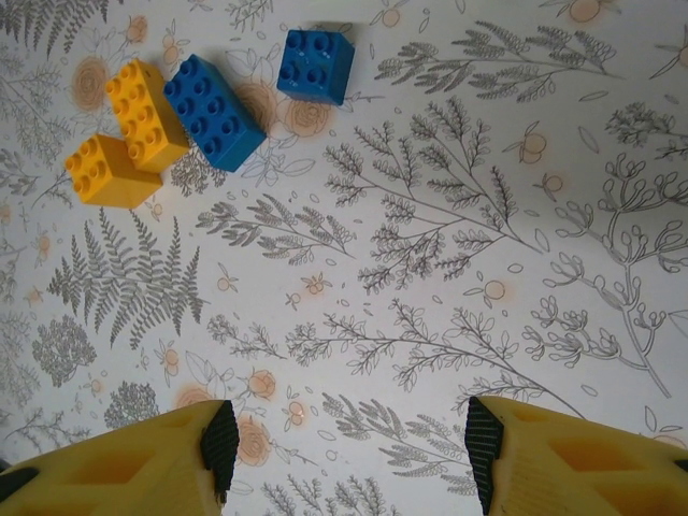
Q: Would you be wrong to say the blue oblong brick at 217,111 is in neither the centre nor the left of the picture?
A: yes
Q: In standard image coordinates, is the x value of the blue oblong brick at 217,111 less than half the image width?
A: yes
